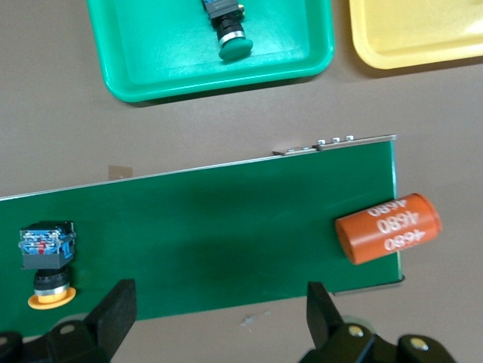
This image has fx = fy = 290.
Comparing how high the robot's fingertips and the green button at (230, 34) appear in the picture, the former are lower.
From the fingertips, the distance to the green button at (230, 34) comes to 10.1 in.
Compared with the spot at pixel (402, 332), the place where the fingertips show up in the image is higher.
